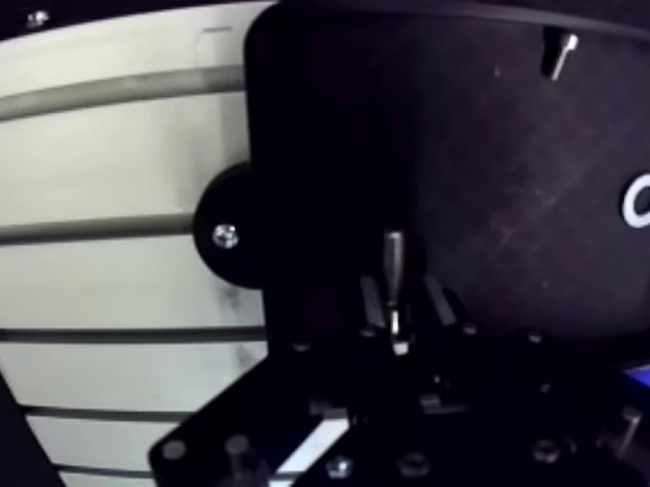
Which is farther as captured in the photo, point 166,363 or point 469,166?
point 166,363

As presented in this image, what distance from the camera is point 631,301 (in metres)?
0.198

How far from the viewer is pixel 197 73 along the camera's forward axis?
0.495 feet

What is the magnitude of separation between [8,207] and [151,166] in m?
0.062

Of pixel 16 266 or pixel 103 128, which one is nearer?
pixel 103 128

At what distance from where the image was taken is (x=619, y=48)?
14.4 cm

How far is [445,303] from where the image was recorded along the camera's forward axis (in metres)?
0.157

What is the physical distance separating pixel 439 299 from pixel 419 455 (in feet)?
0.269

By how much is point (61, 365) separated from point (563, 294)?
223 mm

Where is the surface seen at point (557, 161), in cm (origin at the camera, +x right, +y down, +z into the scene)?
(8.4, -3.0, 16.4)

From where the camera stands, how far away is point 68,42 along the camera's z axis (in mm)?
136

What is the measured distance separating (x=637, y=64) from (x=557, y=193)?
5.9cm

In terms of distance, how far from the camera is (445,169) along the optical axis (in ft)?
0.535

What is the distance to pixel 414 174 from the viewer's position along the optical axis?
163 mm

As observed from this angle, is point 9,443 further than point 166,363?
Yes

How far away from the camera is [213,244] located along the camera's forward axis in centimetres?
16.3

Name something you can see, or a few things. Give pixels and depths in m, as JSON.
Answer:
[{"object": "small screw", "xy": [570, 44], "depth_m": 0.137}, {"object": "washer", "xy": [642, 201], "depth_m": 0.173}, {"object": "black tray", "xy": [321, 115], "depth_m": 0.151}]

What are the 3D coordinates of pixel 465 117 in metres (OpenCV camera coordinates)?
(0.046, -0.041, 0.155)
